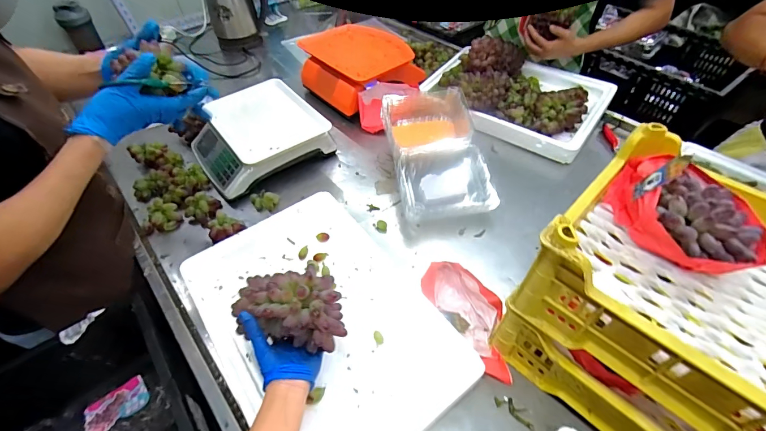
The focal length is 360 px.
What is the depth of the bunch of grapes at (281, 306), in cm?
47.8
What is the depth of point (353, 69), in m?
1.014
